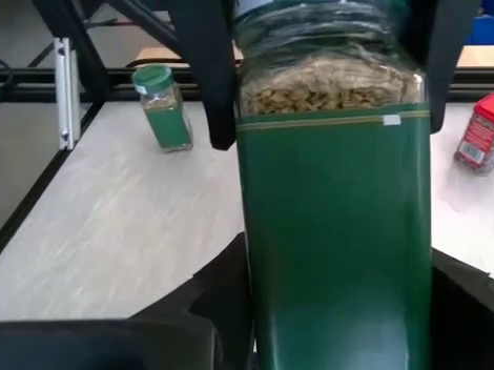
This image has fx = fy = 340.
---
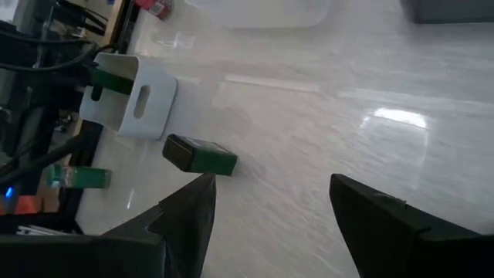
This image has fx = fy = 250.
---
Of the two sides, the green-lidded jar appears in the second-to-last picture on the left.
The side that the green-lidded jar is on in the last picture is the left.
